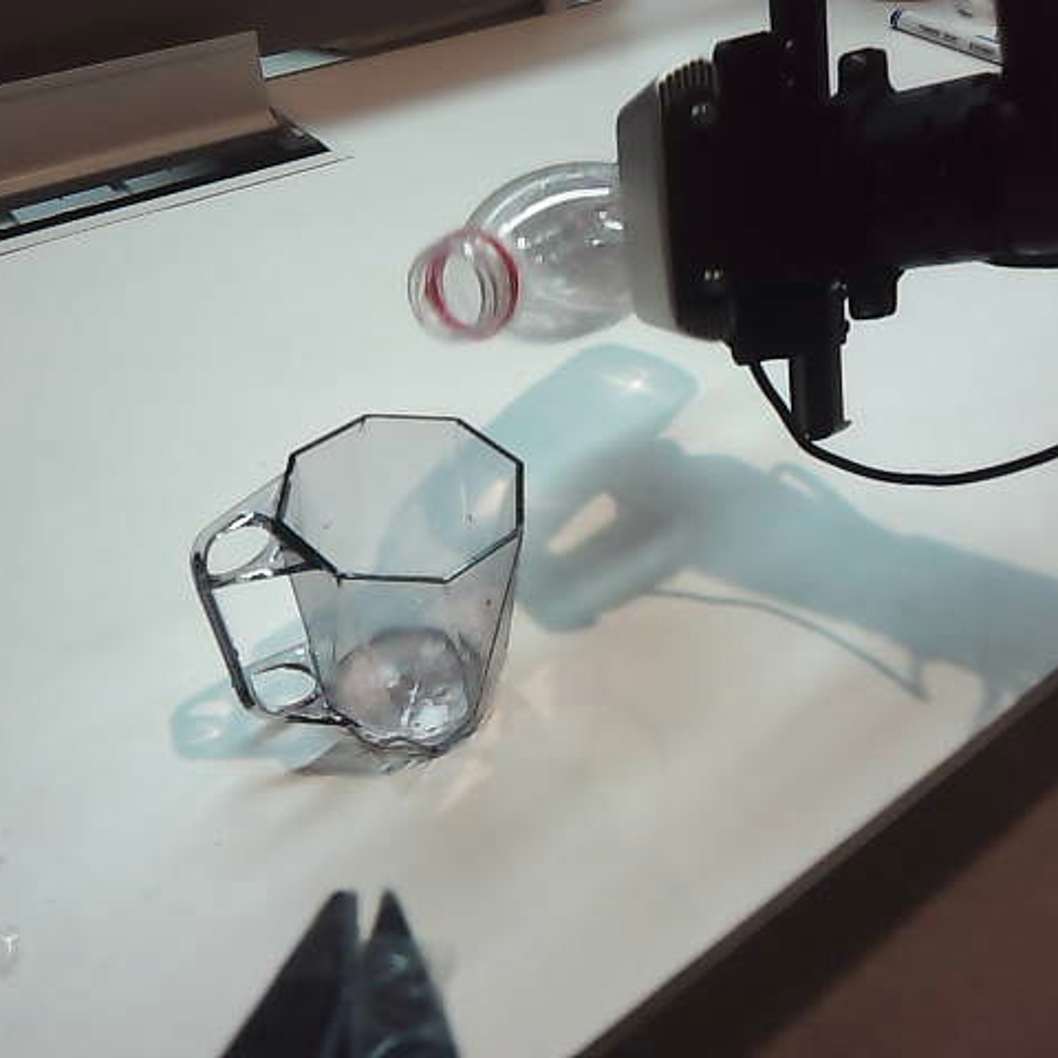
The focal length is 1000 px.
<question>Give me the width of the mug at pixel (391, 519), please. I need it in millimetres. No need to be exact. Digits only.</question>
<answer>103</answer>
<question>Give me the depth of the mug at pixel (391, 519). I need it in millimetres. No need to be exact. Digits only.</question>
<answer>355</answer>
